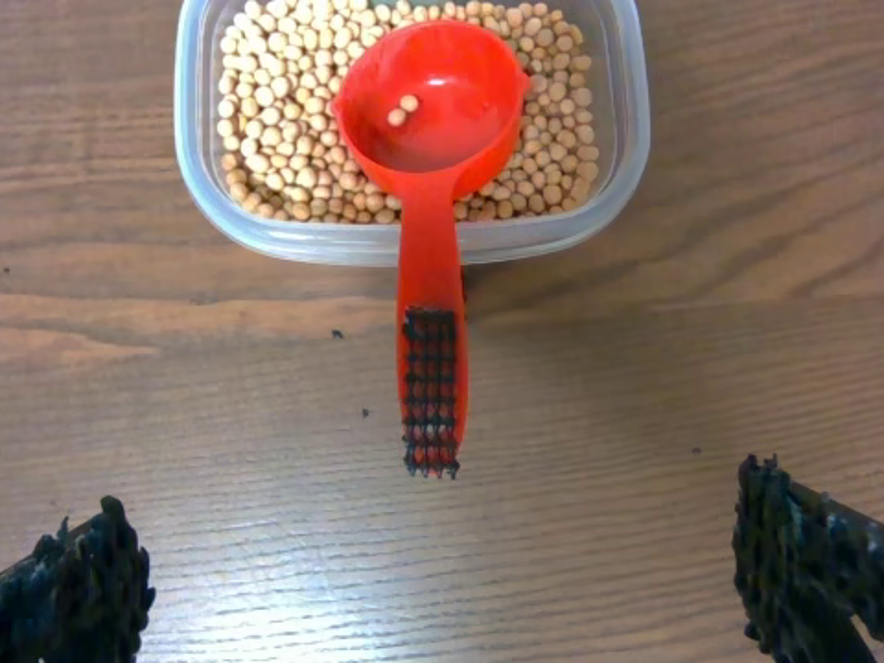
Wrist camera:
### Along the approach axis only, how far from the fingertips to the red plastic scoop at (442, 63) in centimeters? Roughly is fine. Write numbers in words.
Seventeen centimetres

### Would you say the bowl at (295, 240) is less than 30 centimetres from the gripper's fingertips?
Yes

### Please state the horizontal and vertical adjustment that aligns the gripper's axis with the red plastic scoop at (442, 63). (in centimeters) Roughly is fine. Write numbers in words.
Right one centimetre, up seven centimetres

